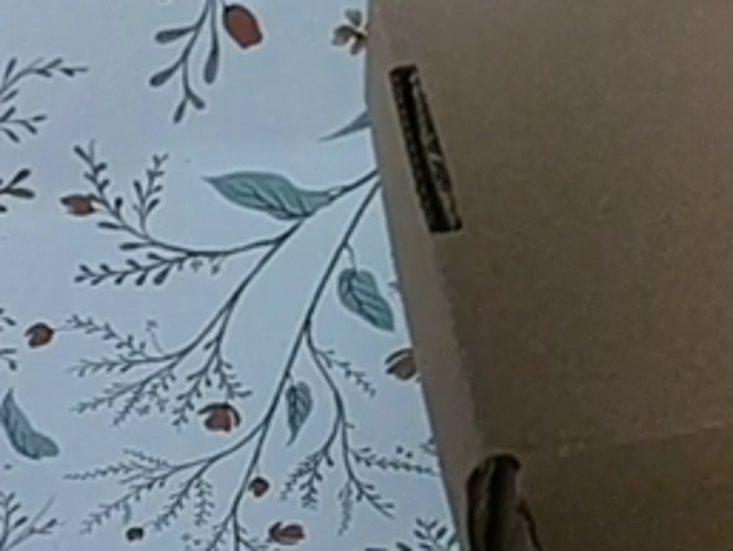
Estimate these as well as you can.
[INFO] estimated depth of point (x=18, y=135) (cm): 22
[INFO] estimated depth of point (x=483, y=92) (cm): 16
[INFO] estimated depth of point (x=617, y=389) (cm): 10
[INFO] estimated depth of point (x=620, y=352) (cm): 11
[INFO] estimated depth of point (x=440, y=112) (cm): 15
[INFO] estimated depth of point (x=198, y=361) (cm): 27
